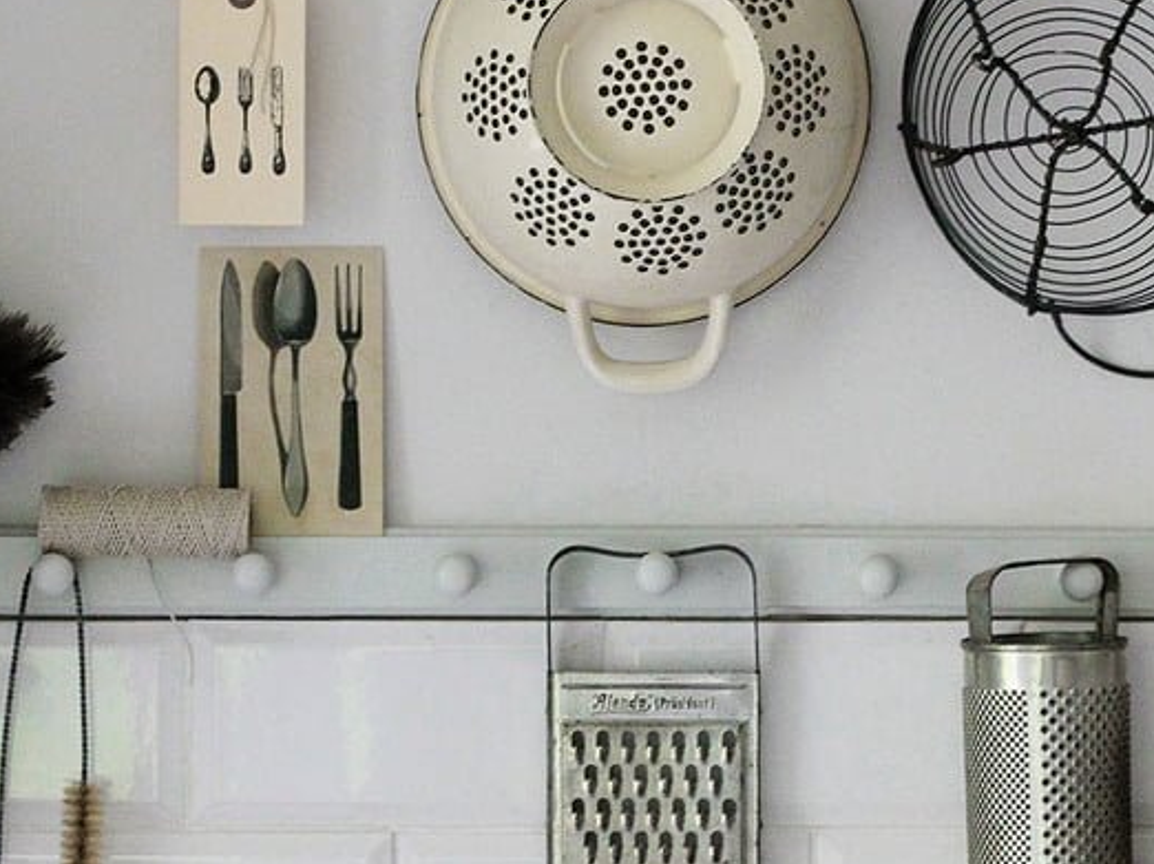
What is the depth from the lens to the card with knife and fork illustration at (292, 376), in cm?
163.0
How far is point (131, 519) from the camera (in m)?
1.58
